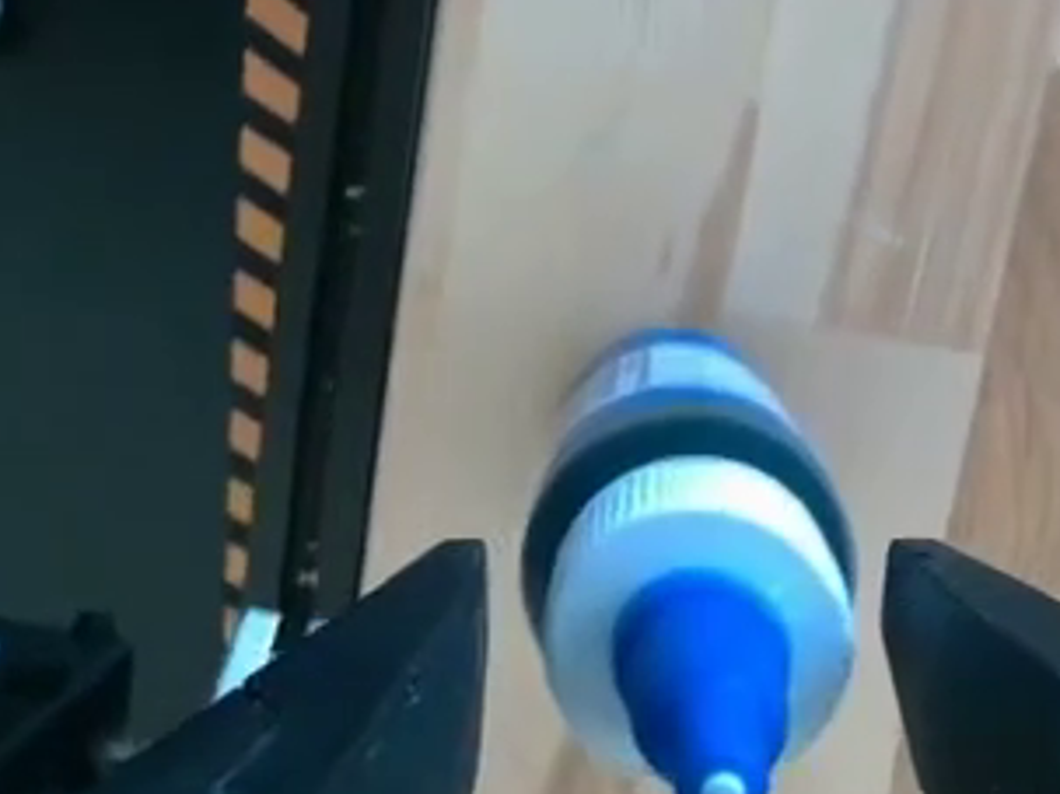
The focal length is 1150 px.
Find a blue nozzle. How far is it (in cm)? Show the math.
Pixel: (704, 659)
Edge pixels: (624, 701), (785, 701)
Apparent span = 785 - 624 = 161 px
Actual span ≈ 1.2 cm
Depth = focal length * actual span / apparent span = 1150 * 1.2 / 161 = 8.6 cm
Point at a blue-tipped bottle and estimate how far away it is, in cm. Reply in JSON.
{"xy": [690, 571], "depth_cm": 9.6}
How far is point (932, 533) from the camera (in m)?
0.188
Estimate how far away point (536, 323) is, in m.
0.184
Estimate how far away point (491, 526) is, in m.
0.190
